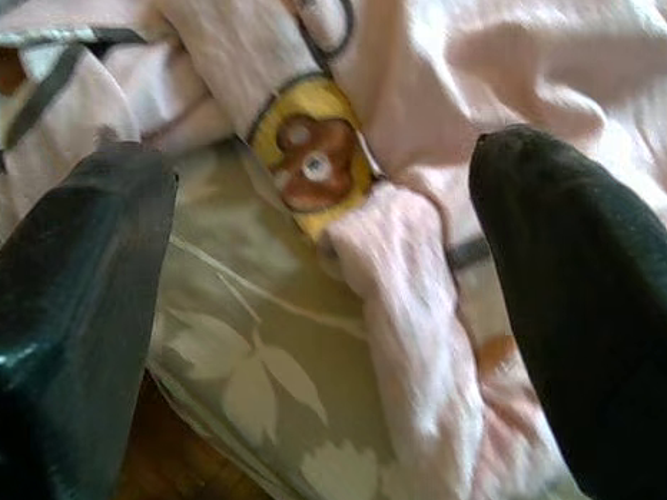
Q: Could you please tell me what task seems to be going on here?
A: The gripper seems to be handling or tidying bedding.
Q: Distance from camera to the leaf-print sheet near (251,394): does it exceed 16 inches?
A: No
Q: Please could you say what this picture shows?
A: It shows an open gripper with dark fingers above a crumpled pale pink fabric lying on a greenish leaf-patterned one.
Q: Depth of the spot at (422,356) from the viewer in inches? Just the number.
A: 8.3
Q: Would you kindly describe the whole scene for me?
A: Two dark gripper fingers reach in from the left and right over some rumpled bedding. A pale pink fabric with a yellow and brown printed design lies bunched up on top of a greenish fabric with a pale leaf pattern. A bit of brown, wood-like floor shows at the lower left.
